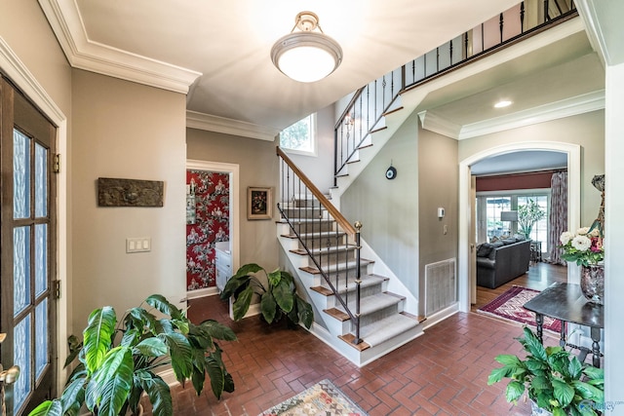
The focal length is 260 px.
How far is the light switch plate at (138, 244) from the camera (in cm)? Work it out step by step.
Endpoints: (125, 245), (151, 244)
True span ≈ 20.2 cm
Apparent span = sqrt((151 - 125)^2 + (245 - 244)^2) = 26 px
Distance from the camera = focal length * true span / apparent span = 260 * 20.2 / 26 = 202.0 cm
